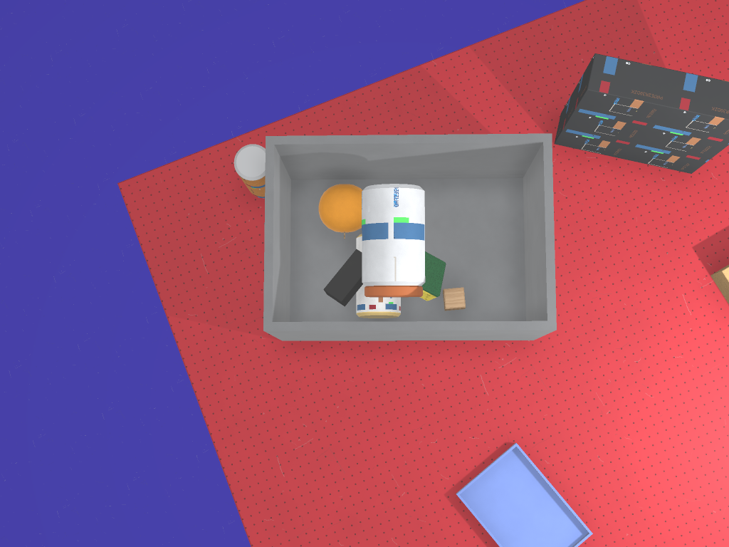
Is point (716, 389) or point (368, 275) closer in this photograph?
point (368, 275)

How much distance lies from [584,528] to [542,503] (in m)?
0.07

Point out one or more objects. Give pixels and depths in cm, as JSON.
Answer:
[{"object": "block", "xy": [346, 280], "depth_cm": 146.2}, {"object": "can", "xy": [252, 168], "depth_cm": 143.7}]

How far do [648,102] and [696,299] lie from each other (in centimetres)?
37.8

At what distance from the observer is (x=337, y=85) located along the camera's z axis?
8.291 feet

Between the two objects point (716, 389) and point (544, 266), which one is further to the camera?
point (716, 389)

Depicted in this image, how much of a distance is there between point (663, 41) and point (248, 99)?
121.7 cm

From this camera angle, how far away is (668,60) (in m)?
1.57

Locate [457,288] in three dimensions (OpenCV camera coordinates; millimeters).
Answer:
(138, 22, 1509)

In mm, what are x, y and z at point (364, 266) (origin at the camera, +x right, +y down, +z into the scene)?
(0, -10, 1380)

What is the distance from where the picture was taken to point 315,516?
59.26 inches

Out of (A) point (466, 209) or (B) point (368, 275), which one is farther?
(A) point (466, 209)

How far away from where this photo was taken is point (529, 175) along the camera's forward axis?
1.48 m

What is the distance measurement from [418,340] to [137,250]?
1.17 meters

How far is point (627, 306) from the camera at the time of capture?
1529mm

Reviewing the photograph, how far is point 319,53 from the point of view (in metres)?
2.54

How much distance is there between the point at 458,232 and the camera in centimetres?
154.9

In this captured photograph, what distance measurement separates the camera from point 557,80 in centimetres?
157.7
